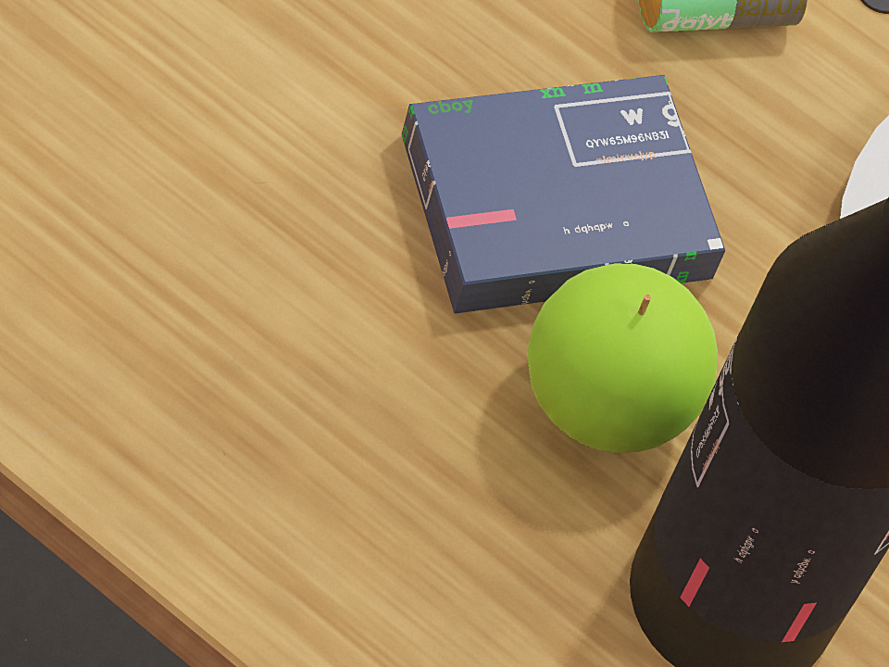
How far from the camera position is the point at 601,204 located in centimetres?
114.3

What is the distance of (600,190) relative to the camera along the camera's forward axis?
114.6 centimetres

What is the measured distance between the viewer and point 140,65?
116.8 centimetres

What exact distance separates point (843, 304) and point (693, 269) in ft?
0.825

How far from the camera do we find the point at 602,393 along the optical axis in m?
1.066

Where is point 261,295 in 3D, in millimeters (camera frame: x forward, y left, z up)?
(1123, 68, 14)

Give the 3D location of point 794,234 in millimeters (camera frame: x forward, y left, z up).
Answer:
(1177, -135, 38)

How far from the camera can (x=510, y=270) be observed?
44.11 inches

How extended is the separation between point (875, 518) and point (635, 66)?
300mm

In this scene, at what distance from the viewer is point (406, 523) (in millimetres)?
1083

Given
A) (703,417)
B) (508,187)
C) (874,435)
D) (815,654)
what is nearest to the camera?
(874,435)

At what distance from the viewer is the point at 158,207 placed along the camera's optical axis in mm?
1136

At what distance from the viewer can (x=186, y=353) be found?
1105mm

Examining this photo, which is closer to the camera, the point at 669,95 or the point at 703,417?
the point at 703,417

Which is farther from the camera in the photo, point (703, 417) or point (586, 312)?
point (586, 312)

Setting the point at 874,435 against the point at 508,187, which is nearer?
the point at 874,435

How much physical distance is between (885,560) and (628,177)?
0.174 meters

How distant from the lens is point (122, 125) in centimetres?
115.2

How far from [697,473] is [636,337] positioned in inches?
3.27

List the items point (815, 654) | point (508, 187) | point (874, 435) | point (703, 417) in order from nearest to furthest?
point (874, 435) → point (703, 417) → point (815, 654) → point (508, 187)

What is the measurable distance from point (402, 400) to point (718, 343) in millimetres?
126

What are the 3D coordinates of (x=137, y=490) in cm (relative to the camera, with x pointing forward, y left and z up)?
(107.2, 10.8, -5.5)

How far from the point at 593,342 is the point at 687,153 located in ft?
0.415
